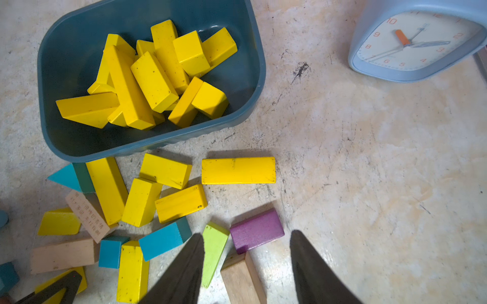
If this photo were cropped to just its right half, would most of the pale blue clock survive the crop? Yes.
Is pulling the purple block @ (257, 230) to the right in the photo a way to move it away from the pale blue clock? No.
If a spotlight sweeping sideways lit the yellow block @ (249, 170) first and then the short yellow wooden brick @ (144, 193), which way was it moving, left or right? Left.
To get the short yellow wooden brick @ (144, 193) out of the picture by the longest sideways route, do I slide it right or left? Right.
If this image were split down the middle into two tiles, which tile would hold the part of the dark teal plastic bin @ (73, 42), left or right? Left.
